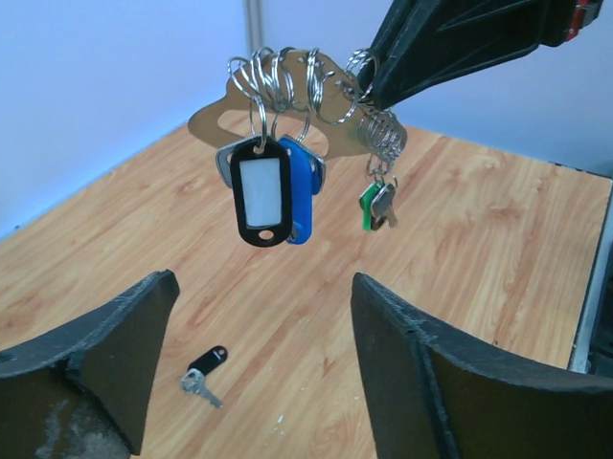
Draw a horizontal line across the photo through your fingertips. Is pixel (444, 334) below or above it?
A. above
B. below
B
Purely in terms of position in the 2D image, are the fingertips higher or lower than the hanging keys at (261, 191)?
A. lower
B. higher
A
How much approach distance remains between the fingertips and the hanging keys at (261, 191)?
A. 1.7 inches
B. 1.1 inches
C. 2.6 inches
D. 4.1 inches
B
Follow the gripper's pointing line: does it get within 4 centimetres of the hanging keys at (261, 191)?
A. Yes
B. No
A
